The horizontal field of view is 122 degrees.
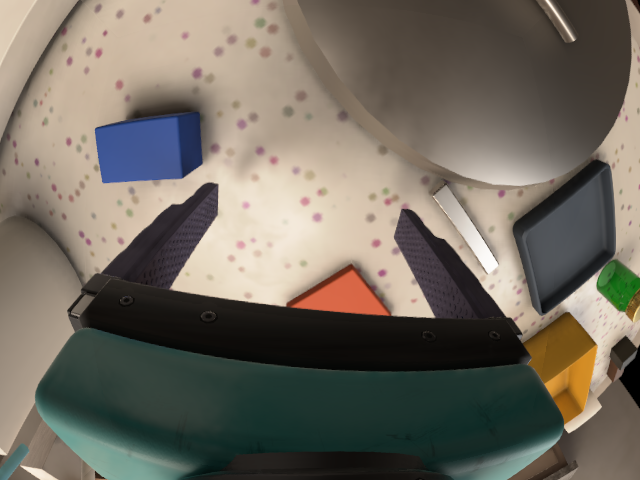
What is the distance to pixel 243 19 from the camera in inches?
7.05

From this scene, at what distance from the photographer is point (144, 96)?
0.657 feet

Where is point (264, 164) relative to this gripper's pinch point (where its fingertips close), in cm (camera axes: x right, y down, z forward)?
(-3.7, -4.1, 2.7)

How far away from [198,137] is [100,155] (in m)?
0.080

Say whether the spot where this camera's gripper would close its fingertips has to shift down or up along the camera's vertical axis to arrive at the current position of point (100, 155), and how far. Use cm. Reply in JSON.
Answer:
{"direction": "up", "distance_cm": 4.3}

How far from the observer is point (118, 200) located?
0.790ft

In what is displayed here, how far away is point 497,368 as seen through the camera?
0.066m

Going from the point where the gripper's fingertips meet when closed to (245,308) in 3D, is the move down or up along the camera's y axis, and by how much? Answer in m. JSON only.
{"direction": "down", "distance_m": 0.038}

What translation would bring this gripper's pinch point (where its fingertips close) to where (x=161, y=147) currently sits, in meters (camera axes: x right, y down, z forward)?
(-0.102, -0.043, -0.027)

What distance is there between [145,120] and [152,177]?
4.2cm

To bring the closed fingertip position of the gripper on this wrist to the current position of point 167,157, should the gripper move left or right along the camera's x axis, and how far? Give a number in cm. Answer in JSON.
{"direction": "left", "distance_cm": 9.8}

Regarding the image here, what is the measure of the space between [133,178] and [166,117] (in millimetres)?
53

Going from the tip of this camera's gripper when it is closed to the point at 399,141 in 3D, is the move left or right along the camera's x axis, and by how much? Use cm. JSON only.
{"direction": "right", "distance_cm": 6.5}

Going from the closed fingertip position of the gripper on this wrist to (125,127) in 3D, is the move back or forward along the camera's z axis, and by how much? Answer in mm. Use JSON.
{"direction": "back", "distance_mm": 36}

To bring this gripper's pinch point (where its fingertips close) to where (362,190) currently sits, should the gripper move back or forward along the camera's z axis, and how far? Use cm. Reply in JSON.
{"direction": "forward", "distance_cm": 4.0}

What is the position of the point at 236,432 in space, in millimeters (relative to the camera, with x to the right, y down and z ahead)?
(-15, 34, 44)

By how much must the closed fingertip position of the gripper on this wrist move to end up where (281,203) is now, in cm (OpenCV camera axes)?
(-2.5, -1.0, 4.3)

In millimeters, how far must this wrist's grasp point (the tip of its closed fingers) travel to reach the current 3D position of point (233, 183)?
78

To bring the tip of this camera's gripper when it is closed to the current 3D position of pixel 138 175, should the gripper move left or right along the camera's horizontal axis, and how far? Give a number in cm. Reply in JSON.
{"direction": "left", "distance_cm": 12.5}

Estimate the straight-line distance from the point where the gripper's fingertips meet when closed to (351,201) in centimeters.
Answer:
5.7
